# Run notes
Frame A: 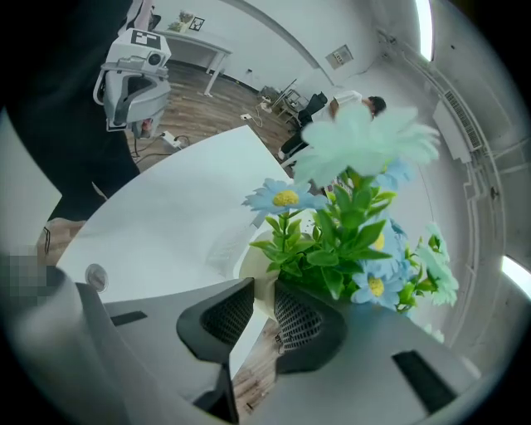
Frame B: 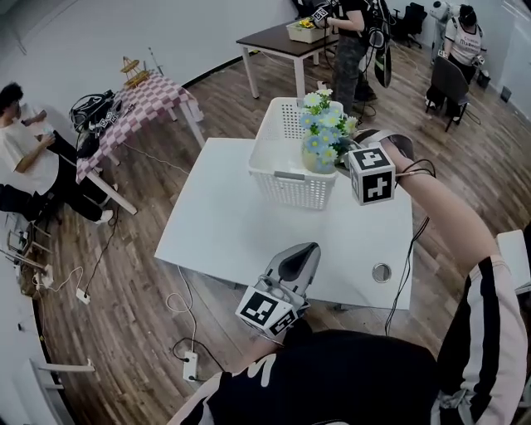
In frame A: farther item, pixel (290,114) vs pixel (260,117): pixel (290,114)
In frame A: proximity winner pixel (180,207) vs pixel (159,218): pixel (159,218)
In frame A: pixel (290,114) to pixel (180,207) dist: 367.7 cm
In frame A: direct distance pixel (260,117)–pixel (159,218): 250.4 cm
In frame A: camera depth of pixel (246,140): 52.4 cm
